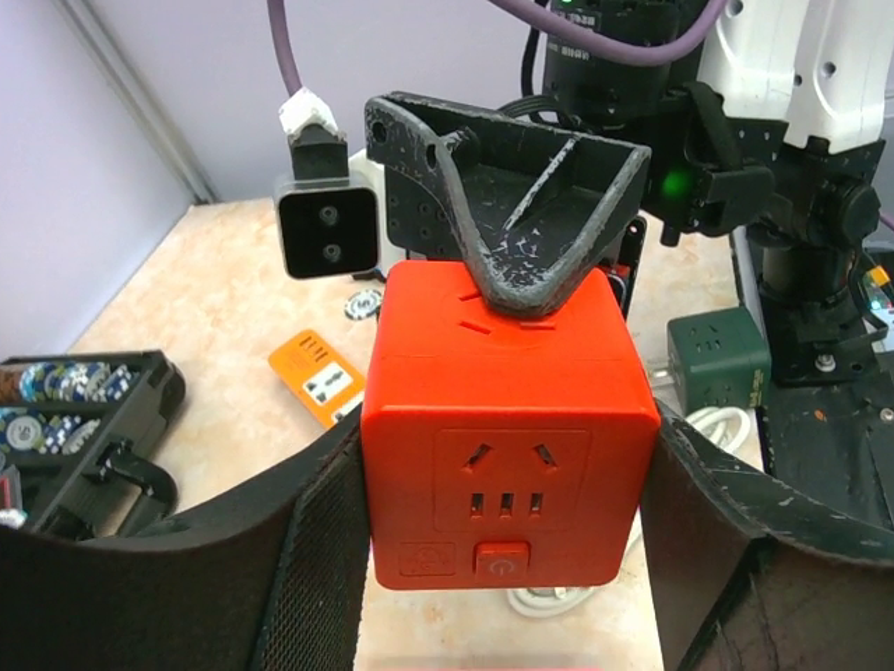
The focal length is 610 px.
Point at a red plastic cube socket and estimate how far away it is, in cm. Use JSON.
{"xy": [510, 420], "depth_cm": 11.6}
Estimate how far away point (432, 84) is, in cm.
73.1
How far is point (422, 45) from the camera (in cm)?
69.6
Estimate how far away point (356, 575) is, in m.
0.11
